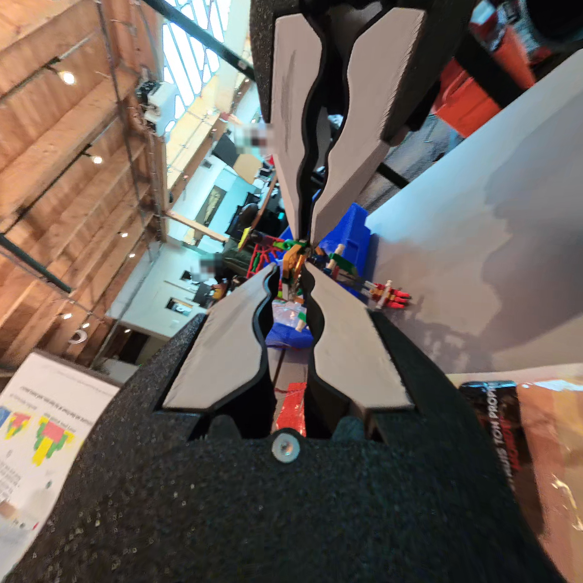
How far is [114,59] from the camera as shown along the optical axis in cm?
358.4

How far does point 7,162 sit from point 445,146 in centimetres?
436.0

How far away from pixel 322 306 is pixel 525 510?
135mm

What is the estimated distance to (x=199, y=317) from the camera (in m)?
0.09

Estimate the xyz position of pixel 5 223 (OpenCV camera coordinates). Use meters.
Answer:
(-3.578, -0.849, 3.058)

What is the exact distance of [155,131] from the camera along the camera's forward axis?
3.79 meters

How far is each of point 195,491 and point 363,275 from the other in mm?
335

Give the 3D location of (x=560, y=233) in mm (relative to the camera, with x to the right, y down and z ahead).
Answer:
(175, -38, 159)

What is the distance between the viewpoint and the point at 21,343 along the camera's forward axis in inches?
166.15

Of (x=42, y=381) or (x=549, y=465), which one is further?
(x=42, y=381)

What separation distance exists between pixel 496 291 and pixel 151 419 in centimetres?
22.2

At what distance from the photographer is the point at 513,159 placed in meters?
0.21

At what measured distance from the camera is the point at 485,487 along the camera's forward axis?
1.92 inches

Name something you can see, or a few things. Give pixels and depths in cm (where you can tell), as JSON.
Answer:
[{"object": "blue bin", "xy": [345, 225]}, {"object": "grey table", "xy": [473, 252], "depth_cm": 21.0}]

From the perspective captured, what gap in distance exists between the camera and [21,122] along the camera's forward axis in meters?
2.70

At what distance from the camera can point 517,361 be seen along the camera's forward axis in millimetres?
150

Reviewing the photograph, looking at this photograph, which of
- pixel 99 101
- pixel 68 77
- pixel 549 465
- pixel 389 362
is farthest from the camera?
pixel 99 101
